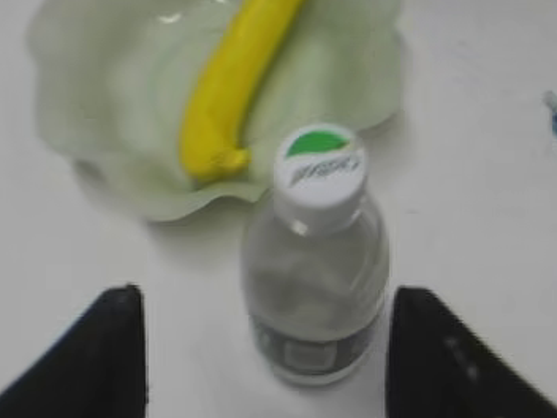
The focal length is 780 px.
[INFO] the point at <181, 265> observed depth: 0.42 m.
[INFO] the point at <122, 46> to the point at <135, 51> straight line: 0.01 m.
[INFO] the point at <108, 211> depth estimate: 0.43 m.
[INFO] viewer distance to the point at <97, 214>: 0.43 m.
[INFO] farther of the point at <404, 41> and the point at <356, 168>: The point at <404, 41>.
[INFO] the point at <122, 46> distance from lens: 0.47 m.
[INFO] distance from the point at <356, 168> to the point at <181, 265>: 0.19 m.
